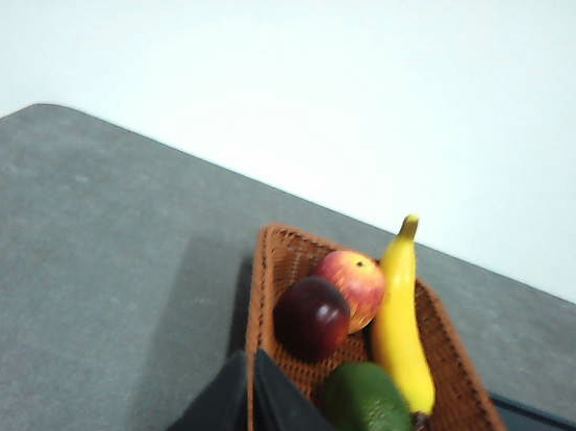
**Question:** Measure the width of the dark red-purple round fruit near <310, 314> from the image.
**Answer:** 2.4 inches

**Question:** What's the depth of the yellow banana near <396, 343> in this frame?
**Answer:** 16.3 inches

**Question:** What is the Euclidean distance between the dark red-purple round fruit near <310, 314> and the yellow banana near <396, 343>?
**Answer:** 3.6 inches

